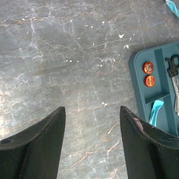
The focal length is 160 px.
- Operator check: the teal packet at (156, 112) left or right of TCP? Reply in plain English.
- To reach the teal packet at (156, 112), the hand has to go right.
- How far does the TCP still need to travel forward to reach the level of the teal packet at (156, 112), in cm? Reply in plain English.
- Along where the gripper points, the separation between its tips and the teal packet at (156, 112) is 11.1 cm.
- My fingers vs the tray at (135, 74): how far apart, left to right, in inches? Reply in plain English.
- The side-to-side move that centers the gripper on the tray at (135, 74) is 3.3 in right.
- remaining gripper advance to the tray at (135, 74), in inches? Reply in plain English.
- Measured along the approach axis, the fingertips are short of the tray at (135, 74) by 5.8 in.
